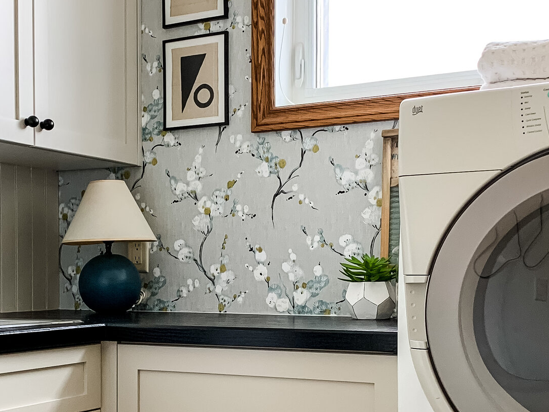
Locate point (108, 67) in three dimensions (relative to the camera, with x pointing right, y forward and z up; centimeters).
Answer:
(-48, 245, 40)

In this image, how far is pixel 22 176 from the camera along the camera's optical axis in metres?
2.51

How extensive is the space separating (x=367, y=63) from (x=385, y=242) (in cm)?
53

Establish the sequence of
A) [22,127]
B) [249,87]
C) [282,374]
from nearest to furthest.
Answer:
[282,374], [22,127], [249,87]

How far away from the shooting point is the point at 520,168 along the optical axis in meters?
1.31

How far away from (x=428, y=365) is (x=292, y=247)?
1.04 meters

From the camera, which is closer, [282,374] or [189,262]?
[282,374]

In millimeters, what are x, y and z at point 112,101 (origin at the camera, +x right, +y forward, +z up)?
(-470, 2458, 301)

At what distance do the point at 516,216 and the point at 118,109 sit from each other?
1461 mm

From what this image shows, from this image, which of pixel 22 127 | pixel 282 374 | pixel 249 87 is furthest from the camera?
pixel 249 87

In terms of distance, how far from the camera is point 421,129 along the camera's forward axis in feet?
4.54

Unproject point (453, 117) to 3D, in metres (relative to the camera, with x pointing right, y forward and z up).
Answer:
(0.27, 1.36, 0.13)

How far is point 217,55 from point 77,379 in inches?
43.5

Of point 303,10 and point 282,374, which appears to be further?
point 303,10

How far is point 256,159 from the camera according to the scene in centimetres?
243

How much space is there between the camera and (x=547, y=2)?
2.26m

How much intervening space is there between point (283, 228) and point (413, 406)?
3.45ft

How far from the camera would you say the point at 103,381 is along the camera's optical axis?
1864 mm

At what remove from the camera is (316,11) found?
250cm

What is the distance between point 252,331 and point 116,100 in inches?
40.6

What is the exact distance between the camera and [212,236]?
8.05 ft

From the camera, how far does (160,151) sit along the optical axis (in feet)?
8.34
